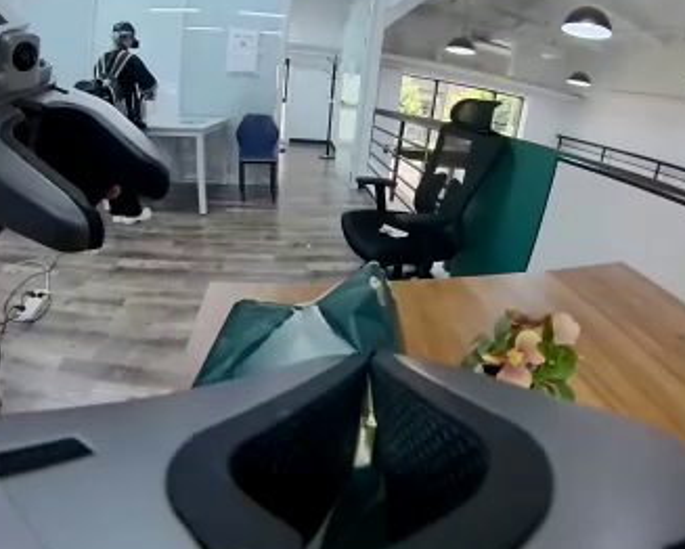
checking depth order, pixel [162, 254] or pixel [329, 53] nearer the camera?
A) pixel [329, 53]
B) pixel [162, 254]
=> B
I want to know how far pixel [537, 24] is from the camera.
A) 30 feet
B) 20 feet
C) 13 feet
D) 9 feet
=> C
camera to pixel [177, 367] distance pls
A) 1 foot
B) 9 feet
C) 4 feet
D) 2 feet
=> C
In the actual world, pixel [329, 53] is how far from pixel [162, 254]?
A) 8 feet
B) 13 feet
=> B
Looking at this photo, what's the depth of pixel [642, 17]?
A) 5 feet
B) 9 feet
=> B
Say the depth of pixel [518, 13].
A) 6 feet
B) 9 feet
C) 13 feet
=> C
